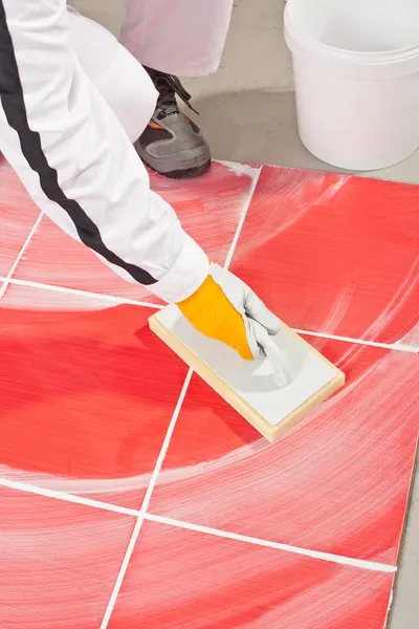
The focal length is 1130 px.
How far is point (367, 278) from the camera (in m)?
1.945
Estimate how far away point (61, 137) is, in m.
1.409
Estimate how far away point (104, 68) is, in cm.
192.4
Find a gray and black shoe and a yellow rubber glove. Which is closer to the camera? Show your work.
Gray and black shoe: pixel (173, 134), depth ≈ 215.0 cm
Yellow rubber glove: pixel (232, 315), depth ≈ 165.4 cm
Compare the depths: 165.4 < 215.0
Closer to the camera: yellow rubber glove
